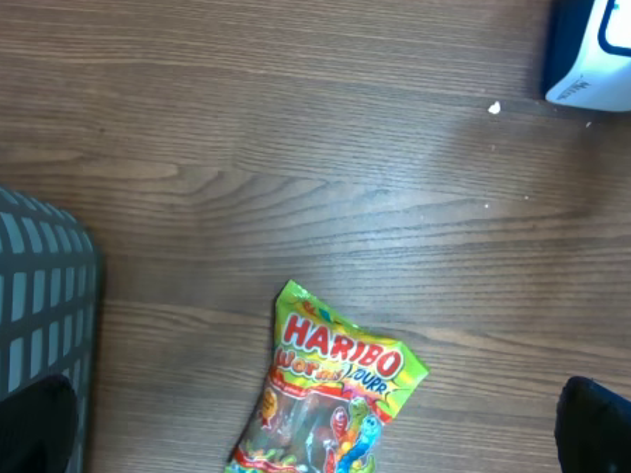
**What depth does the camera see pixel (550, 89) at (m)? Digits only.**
0.402

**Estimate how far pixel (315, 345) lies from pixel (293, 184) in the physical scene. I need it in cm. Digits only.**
14.2

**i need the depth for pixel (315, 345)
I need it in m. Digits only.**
0.369

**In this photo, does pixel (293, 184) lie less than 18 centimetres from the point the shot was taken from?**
No.

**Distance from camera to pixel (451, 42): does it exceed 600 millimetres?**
No.

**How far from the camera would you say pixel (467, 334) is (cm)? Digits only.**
41.4

